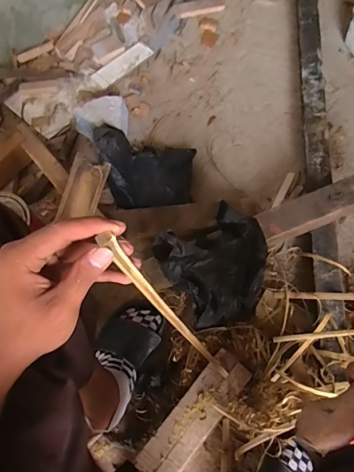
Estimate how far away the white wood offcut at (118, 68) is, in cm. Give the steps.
Endpoints: (96, 84), (149, 47)
True span: about 17.6 cm
Apparent span = sqrt((149 - 96)^2 + (84 - 47)^2) = 65 px
Focal length: about 370 px
Depth = focal length * true span / apparent span = 370 * 17.6 / 65 = 100.2 cm
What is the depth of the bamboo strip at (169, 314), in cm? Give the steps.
Endpoints: (100, 234), (224, 378)
True span: about 22.9 cm
Apparent span = sqrt((224 - 100)^2 + (378 - 234)^2) = 190 px
Depth = focal length * true span / apparent span = 370 * 22.9 / 190 = 44.6 cm
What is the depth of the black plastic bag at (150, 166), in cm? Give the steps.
Endpoints: (97, 151), (196, 151)
True span: about 23.1 cm
Apparent span = 196 - 97 = 99 px
Depth = focal length * true span / apparent span = 370 * 23.1 / 99 = 86.3 cm
